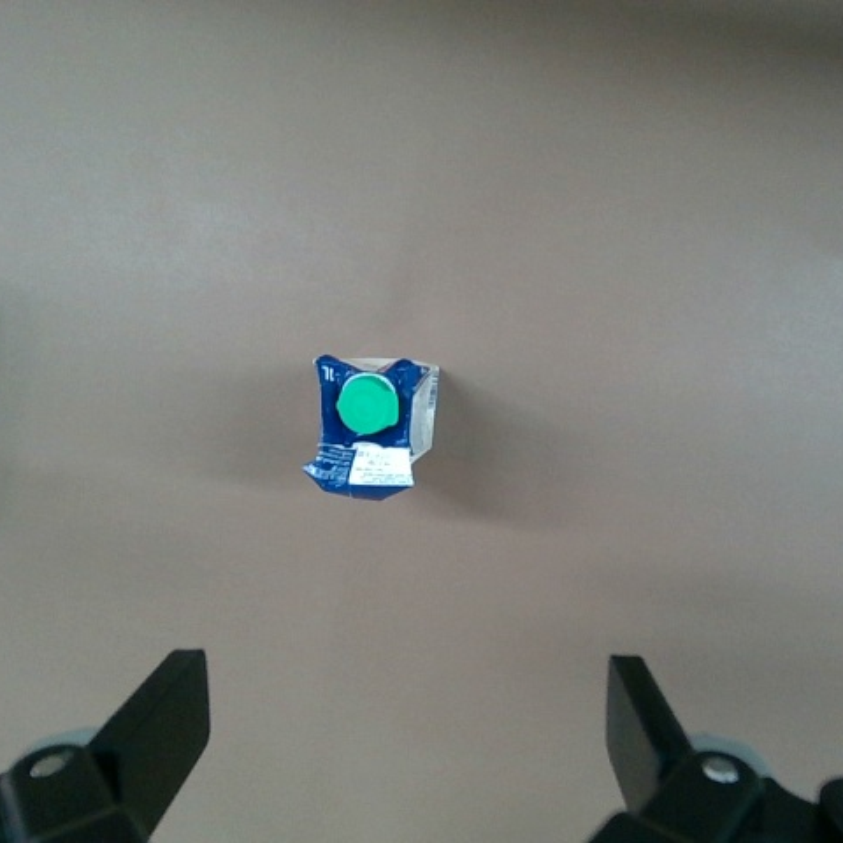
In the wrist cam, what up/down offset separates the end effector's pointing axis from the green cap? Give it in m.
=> Up 0.046 metres
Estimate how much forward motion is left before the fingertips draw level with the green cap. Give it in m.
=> About 0.220 metres
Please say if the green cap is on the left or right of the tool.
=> Left
